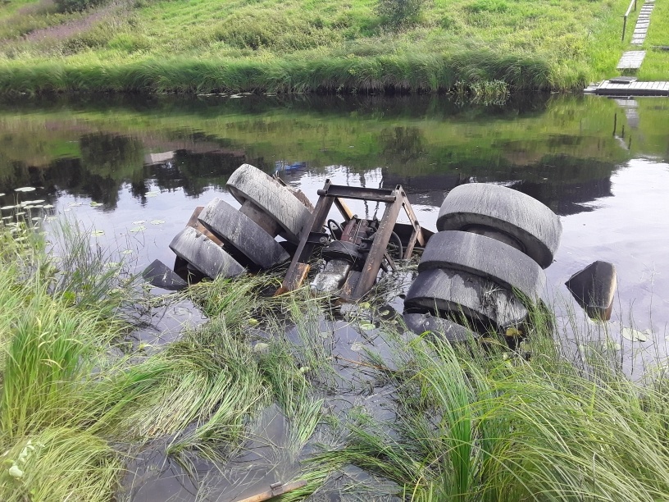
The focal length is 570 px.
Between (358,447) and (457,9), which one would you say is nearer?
(358,447)

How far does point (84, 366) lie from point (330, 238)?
126 inches

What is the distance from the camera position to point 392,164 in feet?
33.3

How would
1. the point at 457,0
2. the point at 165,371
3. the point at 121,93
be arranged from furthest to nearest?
the point at 457,0
the point at 121,93
the point at 165,371

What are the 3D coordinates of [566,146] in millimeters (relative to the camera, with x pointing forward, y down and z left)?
(10820, -1980, -4403)

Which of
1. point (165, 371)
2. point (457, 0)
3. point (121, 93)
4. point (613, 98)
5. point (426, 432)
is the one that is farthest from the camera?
point (457, 0)

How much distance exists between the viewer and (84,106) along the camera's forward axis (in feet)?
62.9

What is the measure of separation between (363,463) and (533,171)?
287 inches

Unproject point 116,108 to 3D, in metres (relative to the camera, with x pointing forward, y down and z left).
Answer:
(18.52, -4.61, 7.08)

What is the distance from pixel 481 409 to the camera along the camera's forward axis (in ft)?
7.98

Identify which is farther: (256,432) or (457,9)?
(457,9)

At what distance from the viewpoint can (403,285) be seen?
16.8 ft

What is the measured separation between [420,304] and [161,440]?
2085mm

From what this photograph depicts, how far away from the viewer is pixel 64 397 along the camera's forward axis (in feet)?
9.76

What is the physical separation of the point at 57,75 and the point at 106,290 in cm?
2019

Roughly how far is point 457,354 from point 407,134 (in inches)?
386

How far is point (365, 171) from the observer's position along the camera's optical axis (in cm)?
964

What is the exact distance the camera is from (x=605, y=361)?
3033 mm

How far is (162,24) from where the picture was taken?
93.9ft

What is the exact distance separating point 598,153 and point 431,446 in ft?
29.2

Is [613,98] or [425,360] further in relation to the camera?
[613,98]

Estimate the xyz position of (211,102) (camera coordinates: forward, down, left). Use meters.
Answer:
(18.94, -4.91, 4.06)

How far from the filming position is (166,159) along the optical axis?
1145 cm
